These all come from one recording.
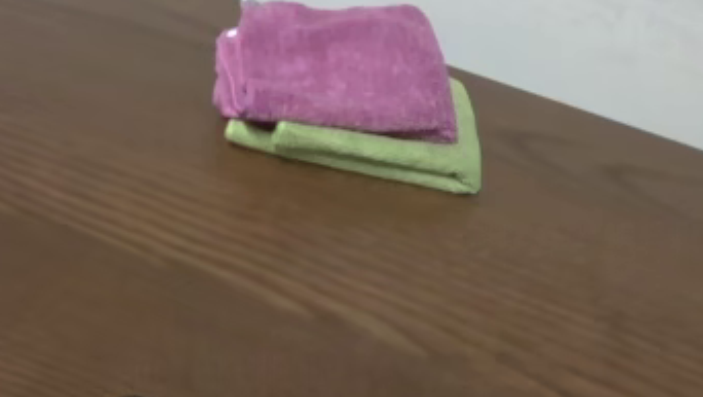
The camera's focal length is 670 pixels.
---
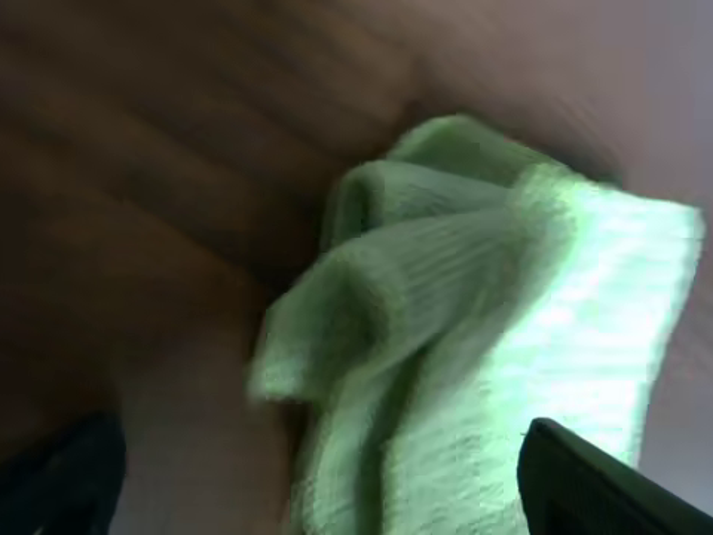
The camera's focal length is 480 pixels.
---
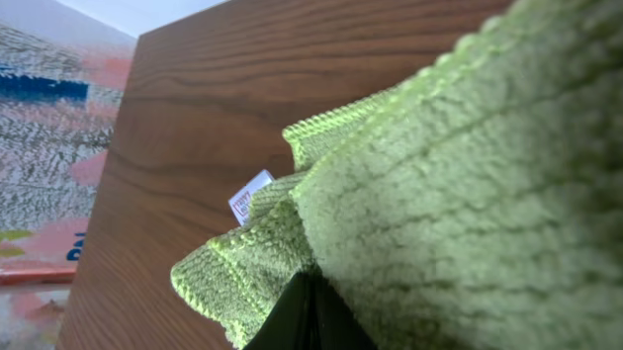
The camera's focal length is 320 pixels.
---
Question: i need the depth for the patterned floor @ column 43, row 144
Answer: I'd say 50.4 cm.

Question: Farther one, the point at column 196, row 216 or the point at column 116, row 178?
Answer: The point at column 116, row 178.

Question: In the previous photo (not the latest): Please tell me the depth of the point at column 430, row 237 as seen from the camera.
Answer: Roughly 10.7 cm.

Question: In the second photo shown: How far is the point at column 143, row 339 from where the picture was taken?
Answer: 9.7 cm.

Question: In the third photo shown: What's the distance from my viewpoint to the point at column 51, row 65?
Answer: I'd say 49.9 cm.

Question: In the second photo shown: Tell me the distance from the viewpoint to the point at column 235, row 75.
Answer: Estimated at 10.1 cm.

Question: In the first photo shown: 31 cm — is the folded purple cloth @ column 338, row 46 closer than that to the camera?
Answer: no

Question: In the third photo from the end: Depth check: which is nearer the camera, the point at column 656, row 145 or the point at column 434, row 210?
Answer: I'd say the point at column 434, row 210.

